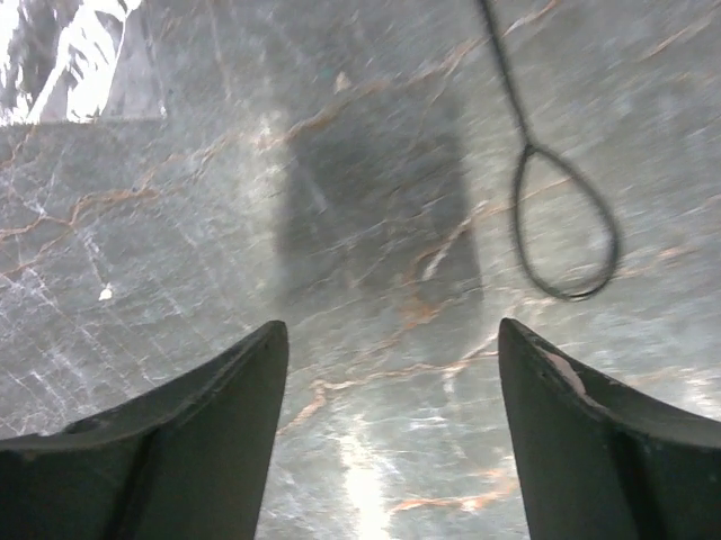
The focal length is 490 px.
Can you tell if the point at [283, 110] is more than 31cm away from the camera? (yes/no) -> no
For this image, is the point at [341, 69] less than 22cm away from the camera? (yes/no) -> yes
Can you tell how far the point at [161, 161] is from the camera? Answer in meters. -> roughly 0.155m
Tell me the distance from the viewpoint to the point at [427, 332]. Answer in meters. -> roughly 0.171m
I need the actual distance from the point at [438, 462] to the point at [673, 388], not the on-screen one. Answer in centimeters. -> roughly 9.4cm
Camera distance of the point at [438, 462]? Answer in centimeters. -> roughly 19.1cm
